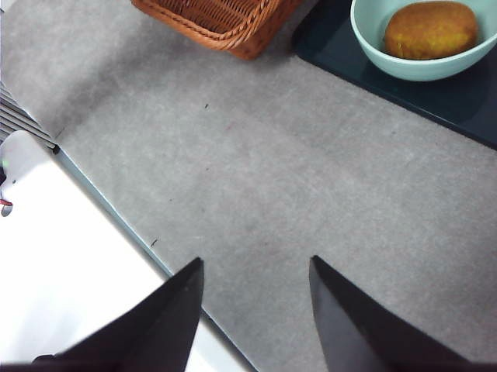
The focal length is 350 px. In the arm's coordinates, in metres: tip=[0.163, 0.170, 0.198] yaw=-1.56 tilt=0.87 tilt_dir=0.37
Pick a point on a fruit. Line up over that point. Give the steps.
Fruit: pixel (432, 30)
Spot straight below the gripper: (340, 311)
Error right in the picture ≈ 0.098 m
Error up in the picture ≈ 0.202 m
Picture right, in the arm's axes = (cos(yaw), sin(yaw)) = (cos(-1.56), sin(-1.56)) = (0.011, -1.000)
Picture up, in the arm's axes = (-sin(yaw), cos(yaw)) = (1.000, 0.011)
Move = error right × picture right + error up × picture up = 0.098 × (0.011, -1.000) + 0.202 × (1.000, 0.011) = (0.203, -0.096) m
New position = tip + move = (0.163, 0.170) + (0.203, -0.096) = (0.366, 0.074) m
Distance to move = √(0.203² + (-0.096)²) = 0.225 m
Lined up to begin with (within 0.02 m)? 0.225 ≥ 0.02, so no
